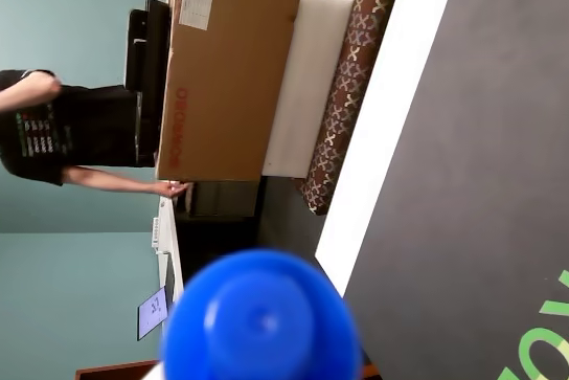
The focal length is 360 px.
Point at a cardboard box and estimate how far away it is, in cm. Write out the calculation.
Position in the image: (231, 28)
Edge pixels: (168, 71), (281, 78)
Apparent size = √((281 − 168)² + (78 − 71)²) = 113 px
Physical size ≈ 22.0 cm
Depth = focal length × physical size / apparent size = 360 × 22.0 / 113 = 70.1 cm
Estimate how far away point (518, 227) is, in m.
0.251
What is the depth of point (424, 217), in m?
0.332
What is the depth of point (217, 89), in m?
0.701
